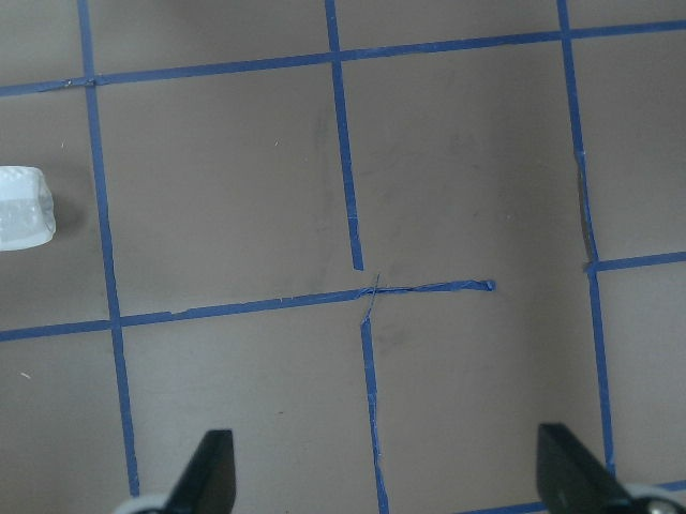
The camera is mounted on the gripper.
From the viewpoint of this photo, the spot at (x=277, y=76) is 49.1 cm away.
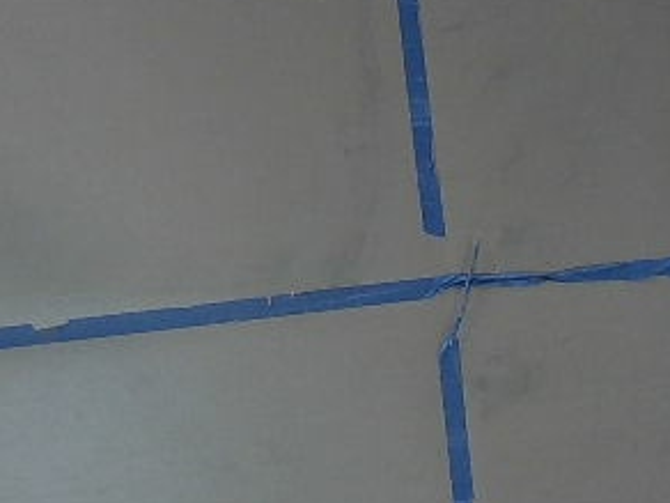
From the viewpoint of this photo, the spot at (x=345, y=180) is 49.5 cm away.
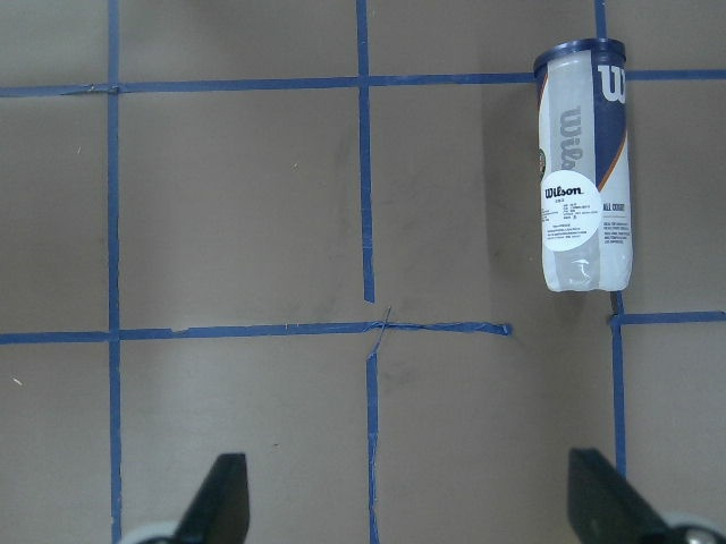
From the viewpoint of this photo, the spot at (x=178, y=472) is 49.6 cm away.
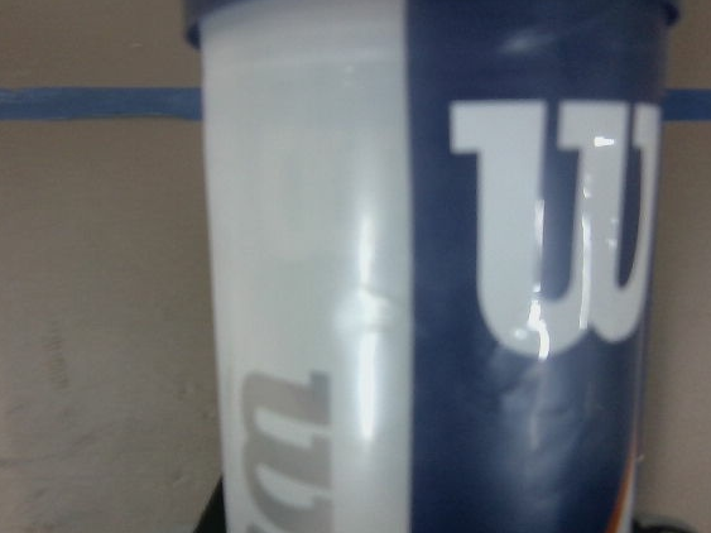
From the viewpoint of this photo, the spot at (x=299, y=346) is 12.6 cm away.
